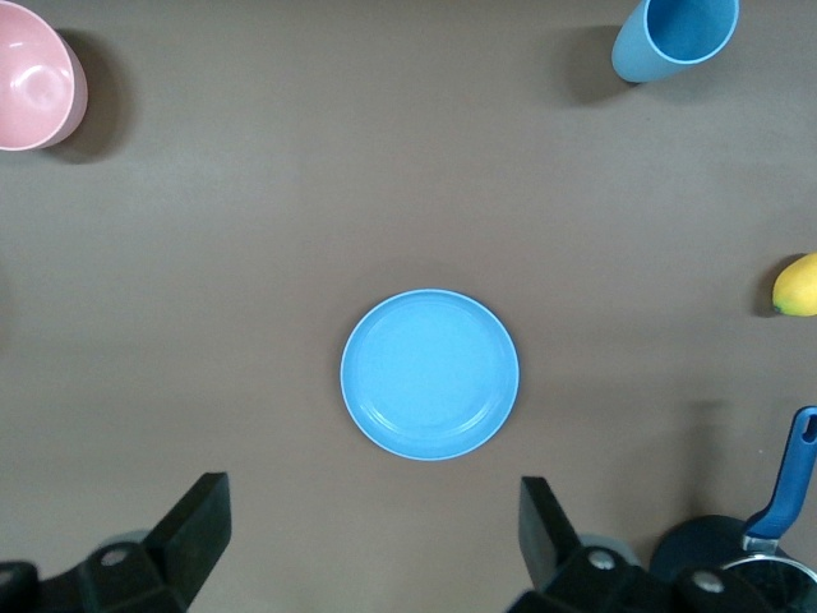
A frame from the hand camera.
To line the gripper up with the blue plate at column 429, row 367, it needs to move 35 mm right.
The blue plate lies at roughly 565 mm from the camera.
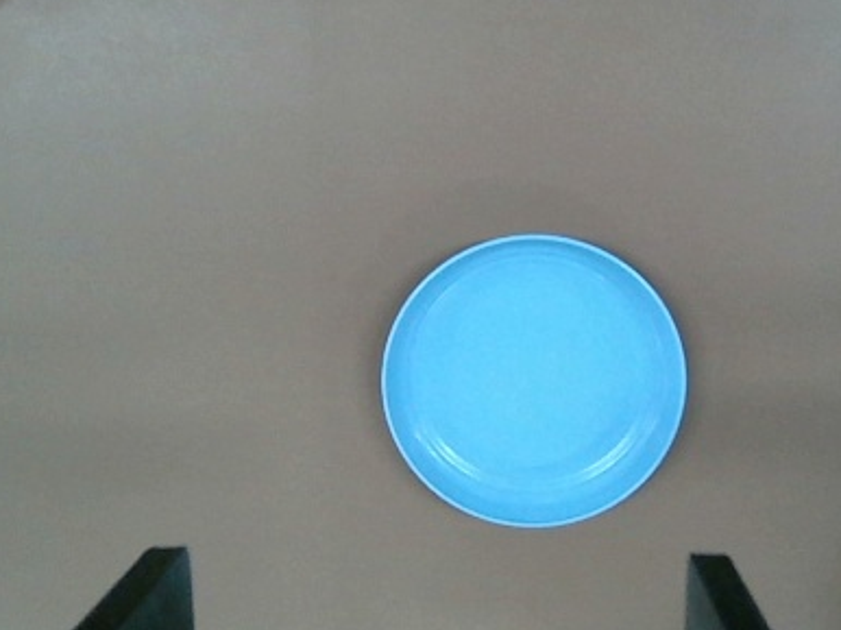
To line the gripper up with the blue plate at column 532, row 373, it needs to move 35 mm right.
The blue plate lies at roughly 566 mm from the camera.
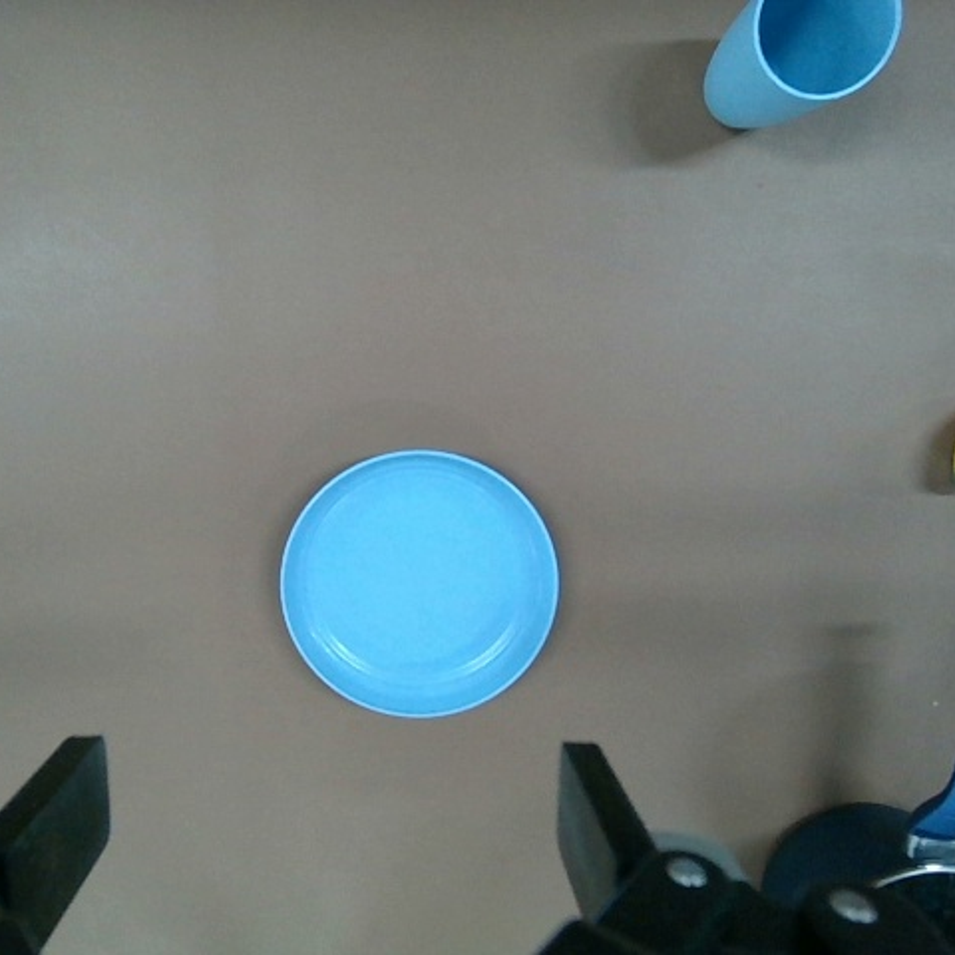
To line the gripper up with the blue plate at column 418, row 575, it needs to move 35 mm right.
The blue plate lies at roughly 566 mm from the camera.
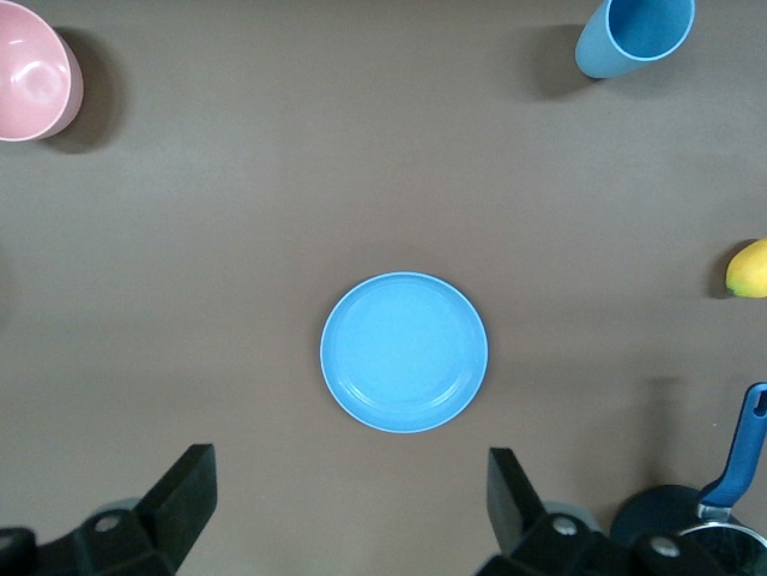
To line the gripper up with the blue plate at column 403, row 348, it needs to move 35 mm right.
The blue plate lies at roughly 566 mm from the camera.
